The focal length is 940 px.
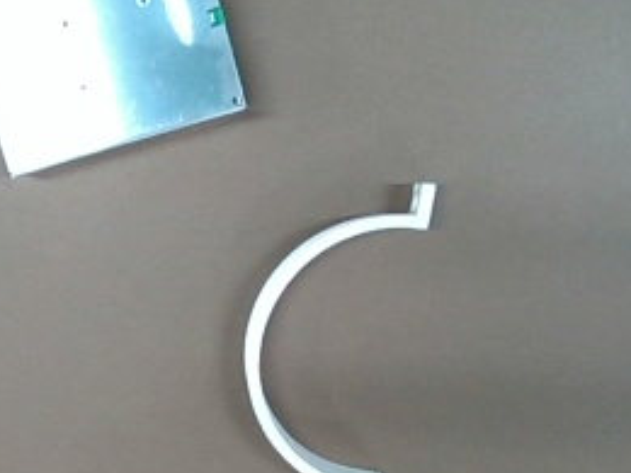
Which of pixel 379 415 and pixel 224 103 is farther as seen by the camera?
pixel 379 415

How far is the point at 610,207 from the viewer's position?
1.871 feet

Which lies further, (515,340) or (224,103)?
(515,340)

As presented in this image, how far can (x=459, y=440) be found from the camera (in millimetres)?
573

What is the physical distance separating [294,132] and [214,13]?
0.084m

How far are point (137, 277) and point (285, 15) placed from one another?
0.167 meters

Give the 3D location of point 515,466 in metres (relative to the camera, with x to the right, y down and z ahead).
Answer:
(0.119, 0.140, 0.580)

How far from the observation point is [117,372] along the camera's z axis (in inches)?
21.41

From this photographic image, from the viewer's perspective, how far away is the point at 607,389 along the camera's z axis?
0.582 m

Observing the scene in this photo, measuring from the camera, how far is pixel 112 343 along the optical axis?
542mm

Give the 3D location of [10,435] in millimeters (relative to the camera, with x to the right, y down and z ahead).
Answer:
(-183, 119, 540)

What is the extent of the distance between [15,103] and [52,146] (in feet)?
0.096

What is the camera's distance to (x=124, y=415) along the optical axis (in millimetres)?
547

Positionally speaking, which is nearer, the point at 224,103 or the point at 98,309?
the point at 224,103

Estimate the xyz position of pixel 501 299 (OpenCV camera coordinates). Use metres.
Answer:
(0.105, 0.038, 0.568)

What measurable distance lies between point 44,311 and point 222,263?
108 millimetres

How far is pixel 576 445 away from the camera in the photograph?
0.583 meters

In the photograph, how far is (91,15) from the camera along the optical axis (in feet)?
1.592

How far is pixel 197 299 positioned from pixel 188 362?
0.125 feet

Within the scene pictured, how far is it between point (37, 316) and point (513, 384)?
0.283 m

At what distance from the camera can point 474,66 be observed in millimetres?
553
